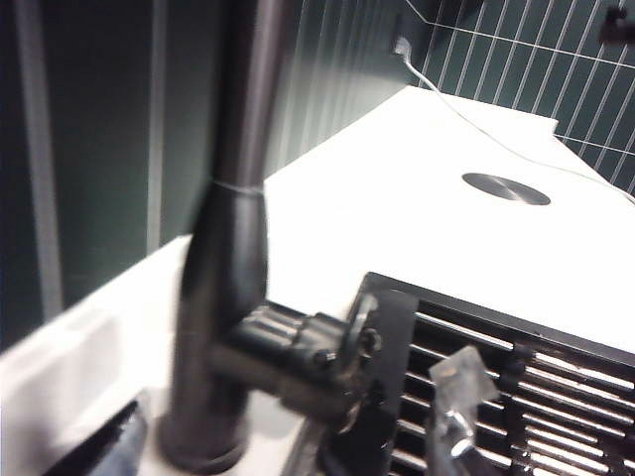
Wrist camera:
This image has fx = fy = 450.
Operator: How far ahead, along the approach direction, is the faucet located at 233,249 from the gripper fingers? Answer in m. Answer in a sentence.
Robot: The faucet located at 233,249 lies ahead of the gripper tips, along the gripper axis, by 0.085m.
Operator: how far sideways is the faucet located at 233,249 from the tool tip
Answer in m. Answer in a sentence.
Robot: To line the gripper up with the faucet located at 233,249, it needs to move 0.027m to the left.
